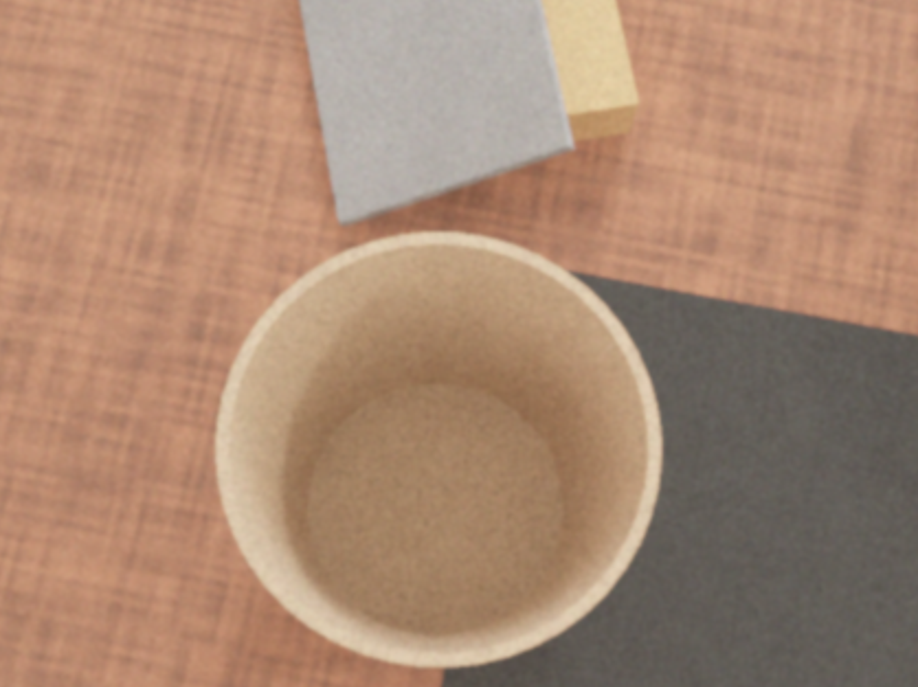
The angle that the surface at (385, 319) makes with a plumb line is 8 deg.
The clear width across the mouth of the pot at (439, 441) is 11.2 centimeters.
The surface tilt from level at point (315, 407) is 81 deg.
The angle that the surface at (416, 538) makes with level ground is 0 deg.
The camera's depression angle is 74 deg.
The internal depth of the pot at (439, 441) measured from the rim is 9.7 centimeters.
